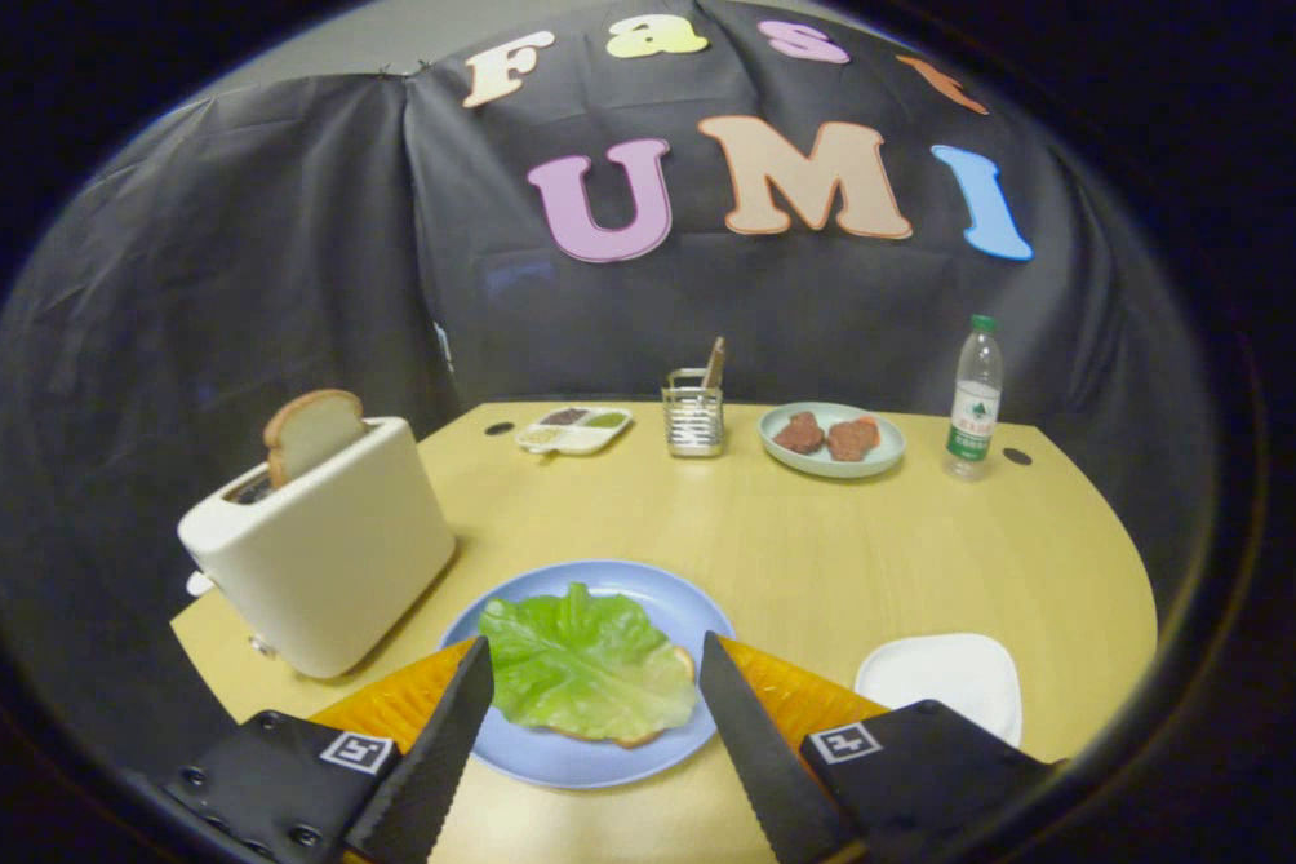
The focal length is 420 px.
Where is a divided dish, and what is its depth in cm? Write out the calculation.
Pixel: (576, 430)
Endpoints: (519, 431), (624, 431)
Size in the image = 624 - 519 = 105 px
Real size ~ 17.5 cm
Depth = focal length * real size / size in the image = 420 * 17.5 / 105 = 70.0 cm
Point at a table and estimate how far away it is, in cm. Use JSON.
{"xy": [927, 555], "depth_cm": 31.2}
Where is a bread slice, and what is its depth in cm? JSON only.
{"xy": [684, 659], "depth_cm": 24.9}
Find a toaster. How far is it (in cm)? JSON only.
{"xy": [327, 543], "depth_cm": 25.7}
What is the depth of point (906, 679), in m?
0.200
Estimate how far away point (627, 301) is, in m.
0.800
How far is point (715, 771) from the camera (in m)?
0.186
